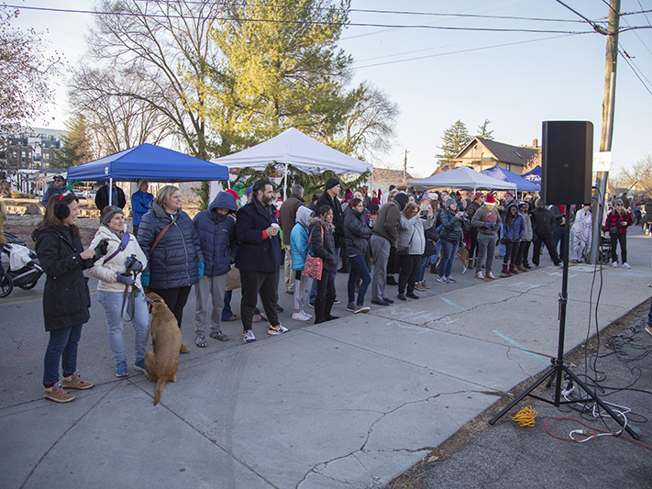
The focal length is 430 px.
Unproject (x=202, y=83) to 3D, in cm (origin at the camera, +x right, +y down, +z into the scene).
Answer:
(-556, -726, 1923)

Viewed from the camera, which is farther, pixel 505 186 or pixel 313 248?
pixel 505 186

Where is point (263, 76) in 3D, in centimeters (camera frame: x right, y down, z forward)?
(-247, -666, 1691)

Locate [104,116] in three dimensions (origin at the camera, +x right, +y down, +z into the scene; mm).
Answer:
(-15530, -8968, 30233)

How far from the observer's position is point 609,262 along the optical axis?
12708 millimetres

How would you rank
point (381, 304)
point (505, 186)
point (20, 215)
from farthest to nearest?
point (20, 215)
point (505, 186)
point (381, 304)

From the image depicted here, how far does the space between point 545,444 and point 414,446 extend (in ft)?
3.28

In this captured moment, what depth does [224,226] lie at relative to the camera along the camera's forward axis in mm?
5195

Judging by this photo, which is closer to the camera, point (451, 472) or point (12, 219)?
point (451, 472)

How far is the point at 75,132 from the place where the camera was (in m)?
55.1

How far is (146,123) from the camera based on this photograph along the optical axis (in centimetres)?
3531

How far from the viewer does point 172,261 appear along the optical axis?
14.5 feet

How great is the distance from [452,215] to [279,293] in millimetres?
4131

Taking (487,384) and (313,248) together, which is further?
(313,248)

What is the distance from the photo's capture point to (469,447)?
312 cm

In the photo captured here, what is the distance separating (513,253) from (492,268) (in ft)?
3.10

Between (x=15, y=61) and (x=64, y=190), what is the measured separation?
6.29m

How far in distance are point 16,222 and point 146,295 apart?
19.7 m

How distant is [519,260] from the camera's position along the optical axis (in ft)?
37.2

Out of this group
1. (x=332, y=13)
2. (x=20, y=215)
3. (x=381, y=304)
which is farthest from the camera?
(x=20, y=215)

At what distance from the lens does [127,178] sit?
26.2 ft

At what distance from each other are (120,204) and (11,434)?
6.48 m

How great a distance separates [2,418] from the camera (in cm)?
337
